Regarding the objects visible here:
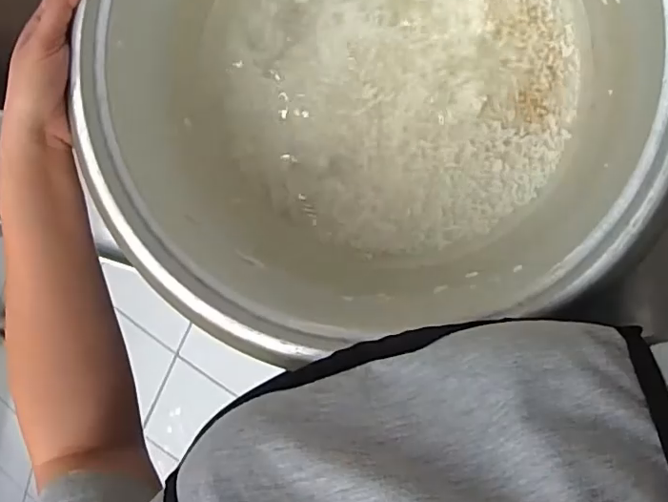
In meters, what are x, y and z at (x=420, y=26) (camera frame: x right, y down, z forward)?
(0.063, -0.167, 0.412)

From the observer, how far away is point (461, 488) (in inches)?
7.86

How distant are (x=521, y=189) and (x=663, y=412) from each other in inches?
10.36

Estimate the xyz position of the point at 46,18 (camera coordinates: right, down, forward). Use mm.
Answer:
(-181, -132, 309)

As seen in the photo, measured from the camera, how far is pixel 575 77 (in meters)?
0.40

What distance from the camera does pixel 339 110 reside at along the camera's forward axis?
43.8 cm

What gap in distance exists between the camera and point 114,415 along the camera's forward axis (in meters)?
0.33

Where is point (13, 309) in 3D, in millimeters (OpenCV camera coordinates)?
(-198, 44, 323)

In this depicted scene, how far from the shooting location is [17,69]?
12.35 inches

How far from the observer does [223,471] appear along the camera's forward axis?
0.755 feet

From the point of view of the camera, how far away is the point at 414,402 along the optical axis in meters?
0.24

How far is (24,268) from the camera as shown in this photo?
0.32m

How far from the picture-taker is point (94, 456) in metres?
0.31
